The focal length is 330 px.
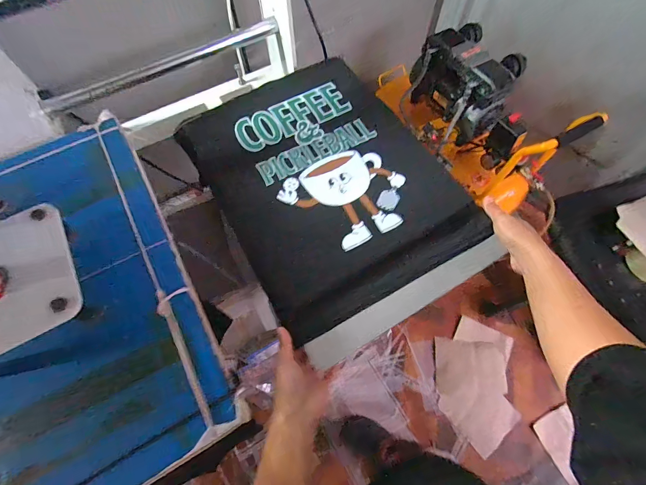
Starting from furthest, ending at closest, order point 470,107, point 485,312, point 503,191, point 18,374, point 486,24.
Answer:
1. point 485,312
2. point 486,24
3. point 503,191
4. point 470,107
5. point 18,374

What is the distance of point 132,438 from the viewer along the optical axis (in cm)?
47.4

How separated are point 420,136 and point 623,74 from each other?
592 millimetres

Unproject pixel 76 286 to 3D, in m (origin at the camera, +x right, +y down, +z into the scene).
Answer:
(-0.321, 0.057, 0.425)

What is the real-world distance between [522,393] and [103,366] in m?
1.342

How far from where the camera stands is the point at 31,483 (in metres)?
0.406

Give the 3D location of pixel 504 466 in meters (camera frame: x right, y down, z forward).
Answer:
(0.620, 0.763, 1.114)

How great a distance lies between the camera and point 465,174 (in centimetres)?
103.6

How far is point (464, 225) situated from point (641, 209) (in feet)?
2.283

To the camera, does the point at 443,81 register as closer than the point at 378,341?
Yes

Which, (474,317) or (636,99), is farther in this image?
(474,317)

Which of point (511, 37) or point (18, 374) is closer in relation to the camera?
point (18, 374)

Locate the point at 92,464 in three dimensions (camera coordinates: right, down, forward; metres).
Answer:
(-0.311, 0.300, 0.442)

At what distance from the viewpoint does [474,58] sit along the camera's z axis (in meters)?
0.860

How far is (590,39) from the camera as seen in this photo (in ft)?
3.231

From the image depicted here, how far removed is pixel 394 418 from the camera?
3.977ft

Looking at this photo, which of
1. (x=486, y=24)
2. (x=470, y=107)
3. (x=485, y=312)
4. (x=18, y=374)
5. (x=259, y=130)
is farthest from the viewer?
(x=485, y=312)

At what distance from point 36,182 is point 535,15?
1.423 m

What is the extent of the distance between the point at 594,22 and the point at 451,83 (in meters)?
0.475

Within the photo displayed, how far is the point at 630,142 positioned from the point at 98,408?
60.06 inches

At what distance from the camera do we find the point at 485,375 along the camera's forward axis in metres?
1.225

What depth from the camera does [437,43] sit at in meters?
0.904

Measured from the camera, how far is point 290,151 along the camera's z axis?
2.128ft
